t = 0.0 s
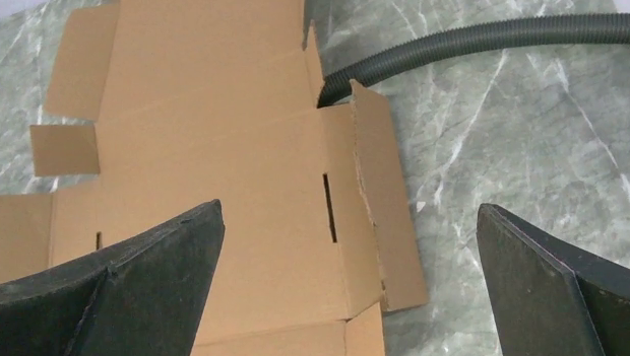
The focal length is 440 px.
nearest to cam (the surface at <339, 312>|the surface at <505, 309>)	The surface at <505, 309>.
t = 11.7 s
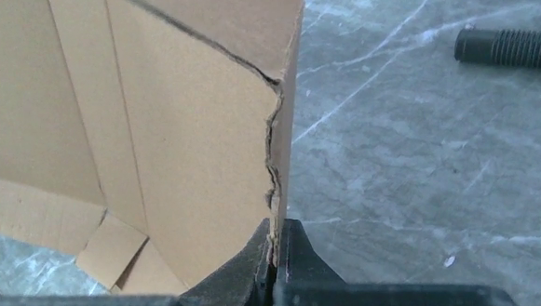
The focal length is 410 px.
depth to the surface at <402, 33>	13.6 inches.
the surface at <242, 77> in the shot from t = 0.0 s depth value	18.4 inches.
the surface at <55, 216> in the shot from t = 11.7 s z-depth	15.1 inches.
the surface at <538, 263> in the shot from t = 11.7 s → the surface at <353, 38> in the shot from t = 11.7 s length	9.3 inches.
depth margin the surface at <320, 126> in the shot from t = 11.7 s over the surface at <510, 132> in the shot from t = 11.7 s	3.0 inches.
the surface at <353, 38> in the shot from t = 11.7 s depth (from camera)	14.5 inches.
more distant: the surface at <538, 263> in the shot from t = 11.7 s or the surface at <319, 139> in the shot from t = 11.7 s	The surface at <319, 139> in the shot from t = 11.7 s.
